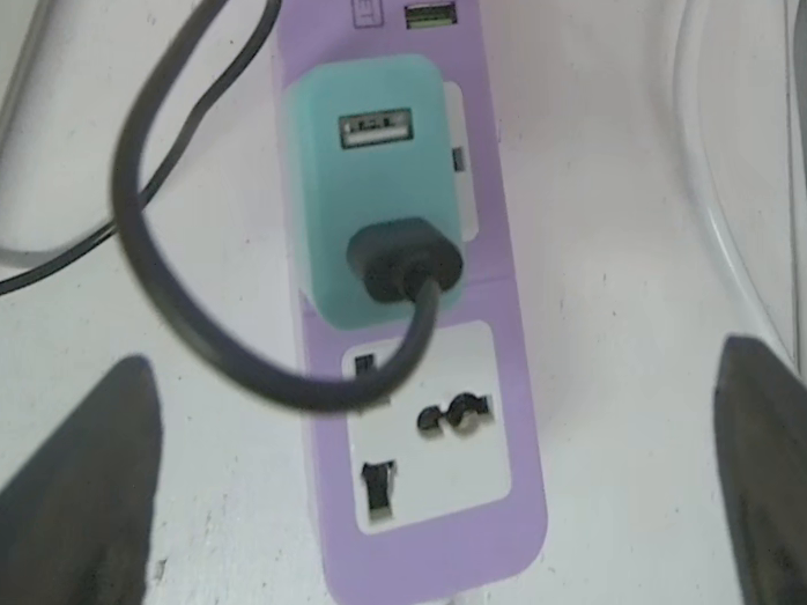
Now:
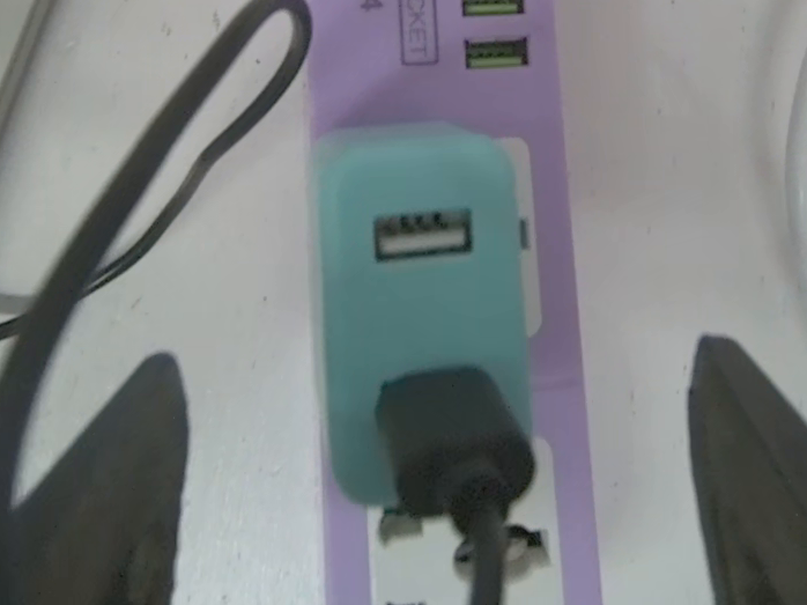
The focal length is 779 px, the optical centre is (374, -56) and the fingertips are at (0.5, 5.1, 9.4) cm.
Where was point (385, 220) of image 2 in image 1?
[347, 119]
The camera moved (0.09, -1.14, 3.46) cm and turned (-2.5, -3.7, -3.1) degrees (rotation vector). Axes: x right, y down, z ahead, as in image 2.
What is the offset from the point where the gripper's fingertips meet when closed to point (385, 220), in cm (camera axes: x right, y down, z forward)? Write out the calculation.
Match in image 1: (347, 119)
Lens distortion: small
With the camera's turn undone = (347, 119) rotated by (2.5, 3.7, 3.1) degrees = (389, 83)
Disparity in y = 83 - 220 = -137 px
Pixels from centre = 83 - (-56) = 139 px
Depth = (focal length · move down - pixels from centre · move ahead) / disparity = (779 · (-1.14) - 139 · 3.46) / (-137) = (-888.06 - 480.94) / (-137) = -1369 / (-137) = 10.0 cm
Right of the camera ≈ 0.1 cm
Down from the camera ≈ 3.3 cm
From the fingertips = (right, down, depth) - fingertips = (0.1, 3.3, 10.0) - (0.5, 5.1, 9.4) = (-0.4, -1.8, 0.6) cm
Would closing now pinch that exact spot? maybe
